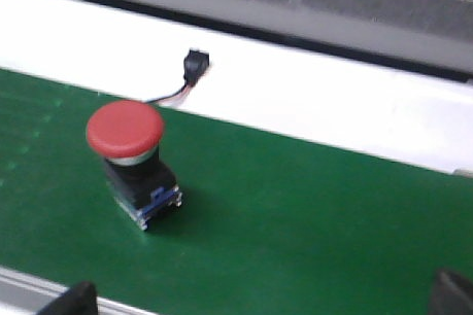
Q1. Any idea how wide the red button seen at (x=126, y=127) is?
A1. approx. 3.8 centimeters

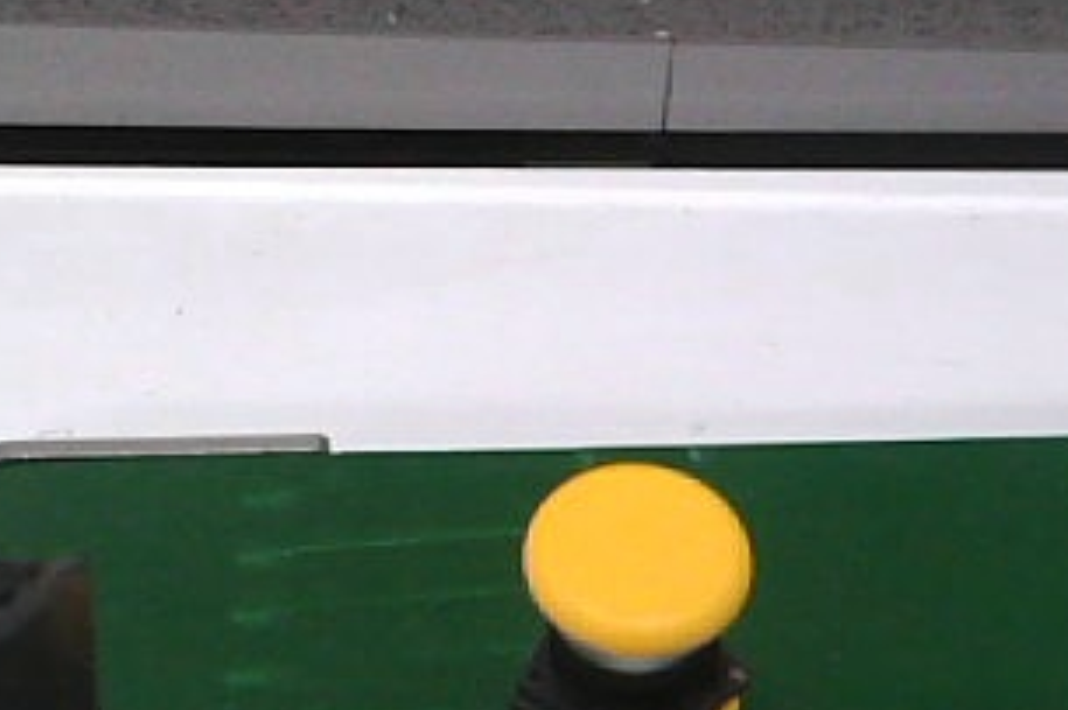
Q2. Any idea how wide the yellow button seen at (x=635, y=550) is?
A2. approx. 3.6 centimeters

